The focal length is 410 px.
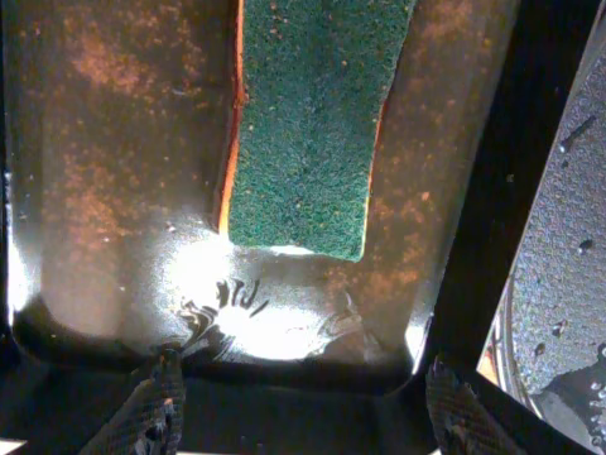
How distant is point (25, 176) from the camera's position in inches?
5.89

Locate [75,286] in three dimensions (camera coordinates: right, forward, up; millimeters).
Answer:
(-91, 164, -23)

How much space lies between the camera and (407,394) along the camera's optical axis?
18.5cm

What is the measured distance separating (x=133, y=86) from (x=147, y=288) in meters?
0.078

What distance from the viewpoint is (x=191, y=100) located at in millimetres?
148

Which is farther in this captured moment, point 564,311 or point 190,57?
point 564,311

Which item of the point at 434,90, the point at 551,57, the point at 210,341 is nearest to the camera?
the point at 551,57

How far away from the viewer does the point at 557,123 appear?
0.126 m

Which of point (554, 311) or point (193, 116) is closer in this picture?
point (193, 116)

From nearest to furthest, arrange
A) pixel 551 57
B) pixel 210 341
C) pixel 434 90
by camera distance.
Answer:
pixel 551 57
pixel 434 90
pixel 210 341

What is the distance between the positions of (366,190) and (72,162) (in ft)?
0.351

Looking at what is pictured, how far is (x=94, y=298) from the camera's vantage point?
0.166m

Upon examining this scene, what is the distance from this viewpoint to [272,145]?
0.127 m

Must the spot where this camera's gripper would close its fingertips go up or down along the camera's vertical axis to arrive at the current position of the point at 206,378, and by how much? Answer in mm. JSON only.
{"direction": "down", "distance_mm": 33}

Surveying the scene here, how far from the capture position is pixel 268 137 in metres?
0.126

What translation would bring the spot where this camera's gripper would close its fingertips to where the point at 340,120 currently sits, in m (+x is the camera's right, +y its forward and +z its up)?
(0.012, 0.032, 0.067)

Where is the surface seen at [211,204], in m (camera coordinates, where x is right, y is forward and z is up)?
(-0.035, 0.160, 0.009)

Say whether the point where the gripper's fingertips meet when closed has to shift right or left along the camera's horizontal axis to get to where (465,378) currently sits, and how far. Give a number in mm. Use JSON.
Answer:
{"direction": "right", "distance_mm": 30}

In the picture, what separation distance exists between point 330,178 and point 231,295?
0.230 ft

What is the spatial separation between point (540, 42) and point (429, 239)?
0.081 metres

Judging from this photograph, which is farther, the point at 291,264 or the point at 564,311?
the point at 564,311

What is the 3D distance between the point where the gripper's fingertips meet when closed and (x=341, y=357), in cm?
9.4

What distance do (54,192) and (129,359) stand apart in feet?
0.248

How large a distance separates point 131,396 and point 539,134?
0.137m

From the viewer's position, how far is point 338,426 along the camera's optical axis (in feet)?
0.561

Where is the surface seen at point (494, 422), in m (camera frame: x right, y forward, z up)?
(0.030, 0.063, -0.030)

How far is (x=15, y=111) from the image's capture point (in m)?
0.142
